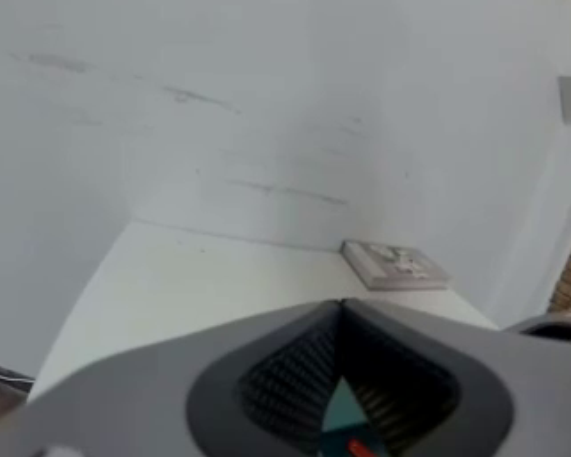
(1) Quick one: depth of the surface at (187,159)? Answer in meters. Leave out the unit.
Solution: 0.523
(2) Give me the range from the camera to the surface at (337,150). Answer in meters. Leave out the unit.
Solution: 0.582
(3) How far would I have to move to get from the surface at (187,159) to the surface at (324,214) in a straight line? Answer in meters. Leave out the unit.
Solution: 0.333
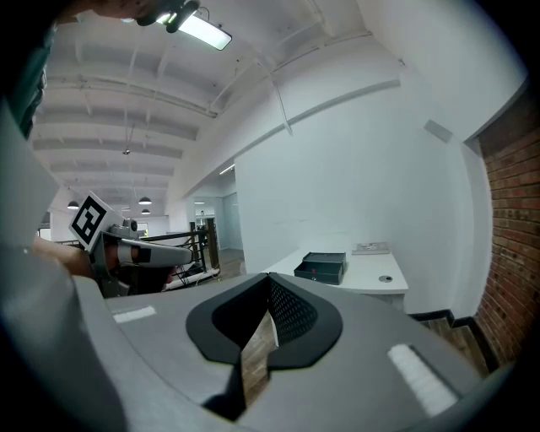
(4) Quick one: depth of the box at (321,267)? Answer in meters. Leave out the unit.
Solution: 0.664
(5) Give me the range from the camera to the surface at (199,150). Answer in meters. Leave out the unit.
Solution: 2.634
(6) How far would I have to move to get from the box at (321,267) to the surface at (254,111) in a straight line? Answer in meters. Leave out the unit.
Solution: 1.952
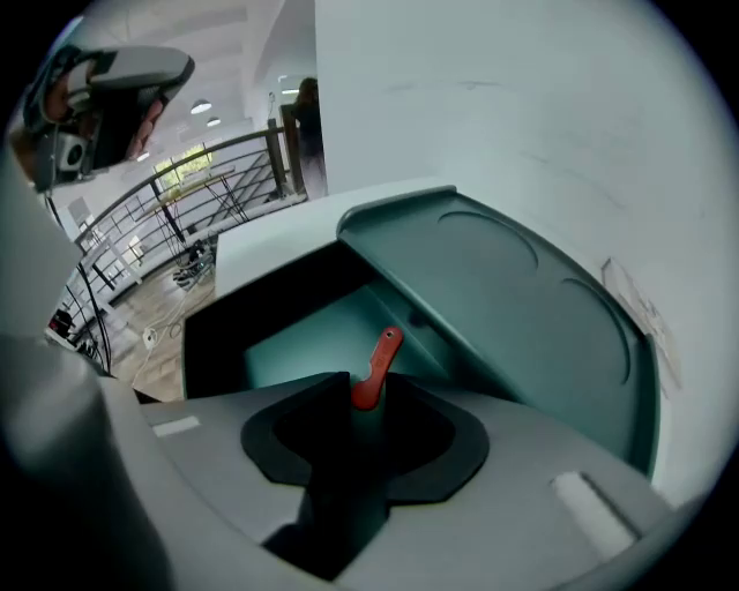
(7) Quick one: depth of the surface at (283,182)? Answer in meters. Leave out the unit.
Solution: 1.884
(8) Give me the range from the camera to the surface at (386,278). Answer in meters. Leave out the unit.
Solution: 0.091
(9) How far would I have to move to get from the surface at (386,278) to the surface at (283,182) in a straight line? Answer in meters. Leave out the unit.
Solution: 2.519
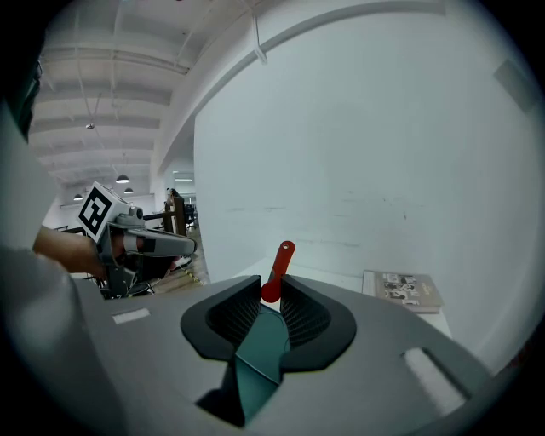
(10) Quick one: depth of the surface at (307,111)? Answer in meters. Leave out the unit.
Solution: 0.456
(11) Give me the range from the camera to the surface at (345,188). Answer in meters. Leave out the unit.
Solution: 0.432
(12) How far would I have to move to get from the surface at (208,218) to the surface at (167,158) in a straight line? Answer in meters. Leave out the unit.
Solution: 2.191
